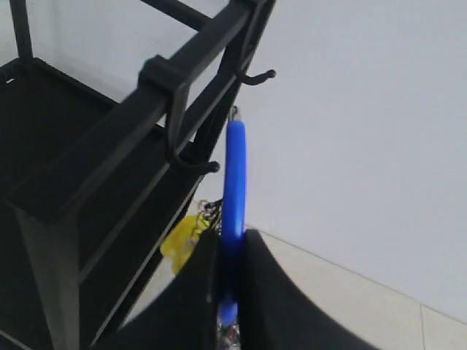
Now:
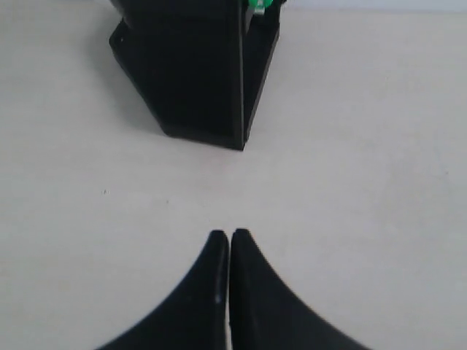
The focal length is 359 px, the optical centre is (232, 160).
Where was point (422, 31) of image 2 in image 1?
[316, 271]
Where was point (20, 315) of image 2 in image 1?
out of view
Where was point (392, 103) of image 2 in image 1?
out of view
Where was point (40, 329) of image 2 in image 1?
out of view
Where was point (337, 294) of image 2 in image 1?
out of view
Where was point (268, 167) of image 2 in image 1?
out of view
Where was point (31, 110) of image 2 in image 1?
out of view
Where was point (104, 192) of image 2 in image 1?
out of view
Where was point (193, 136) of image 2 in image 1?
out of view
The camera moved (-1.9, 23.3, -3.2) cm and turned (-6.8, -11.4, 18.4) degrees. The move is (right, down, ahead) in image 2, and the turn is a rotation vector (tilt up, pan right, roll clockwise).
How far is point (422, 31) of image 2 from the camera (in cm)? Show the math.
Same point in image 1: (316, 271)
Lens distortion: small
With the camera's turn undone = (316, 271) rotated by (6.8, 11.4, -18.4) degrees = (418, 188)
Disparity in y = 188 - 31 = 157 px
Pixels from centre = 188 - 160 = 28 px
Depth = (focal length * move down - pixels from centre * move ahead) / disparity = (359 * 23.3 - 28 * (-3.2)) / 157 = (8364.7 - (-89.6)) / 157 = 8454.3 / 157 = 53.8 cm
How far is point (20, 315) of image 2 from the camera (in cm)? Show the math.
Same point in image 1: out of view, so can't triangulate
Depth by eye: about 36.0 cm
